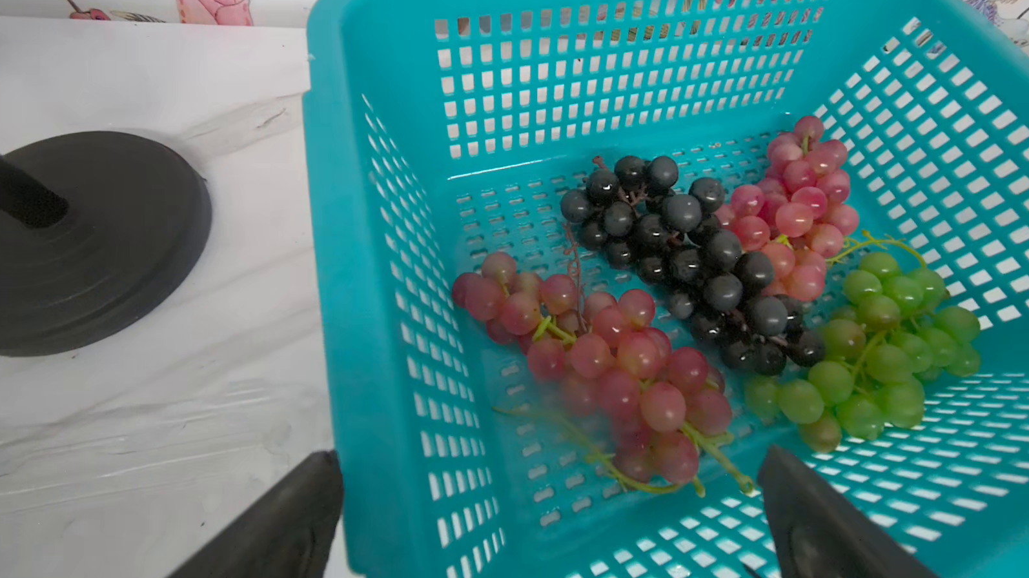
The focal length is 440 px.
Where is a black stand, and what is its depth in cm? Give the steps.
Location: (75, 223)
Edge pixels: (75, 133), (75, 348)
Size in the image = 348 - 133 = 215 px
Actual size ≈ 10.7 cm
Distance from the camera = focal length · actual size / size in the image = 440 · 10.7 / 215 = 21.9 cm
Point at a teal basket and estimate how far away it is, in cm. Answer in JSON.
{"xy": [492, 73], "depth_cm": 21.2}
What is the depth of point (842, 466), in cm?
16.9
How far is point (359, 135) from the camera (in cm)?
14.6
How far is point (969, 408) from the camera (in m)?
0.186
